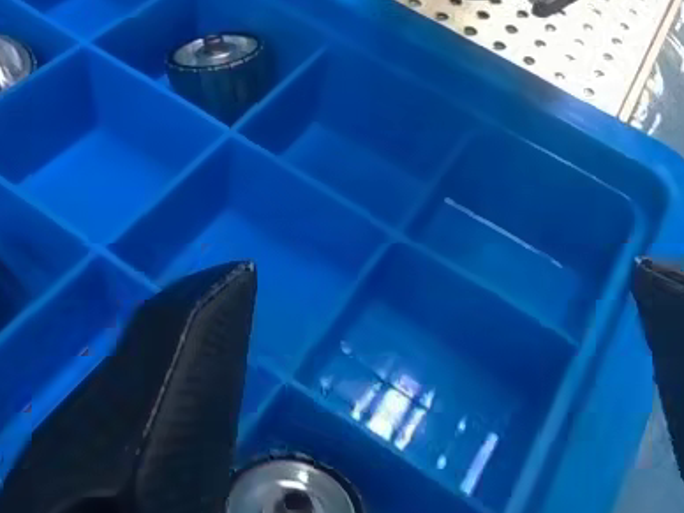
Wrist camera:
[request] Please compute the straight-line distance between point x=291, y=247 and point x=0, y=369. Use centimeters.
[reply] 8.6 cm
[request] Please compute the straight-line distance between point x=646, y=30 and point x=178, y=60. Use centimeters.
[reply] 22.8 cm
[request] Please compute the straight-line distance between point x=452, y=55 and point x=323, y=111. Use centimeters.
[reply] 5.4 cm
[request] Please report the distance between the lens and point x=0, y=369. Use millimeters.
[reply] 164 mm
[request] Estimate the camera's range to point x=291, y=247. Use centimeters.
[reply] 21.4 cm
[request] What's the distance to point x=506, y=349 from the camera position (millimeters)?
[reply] 189 mm
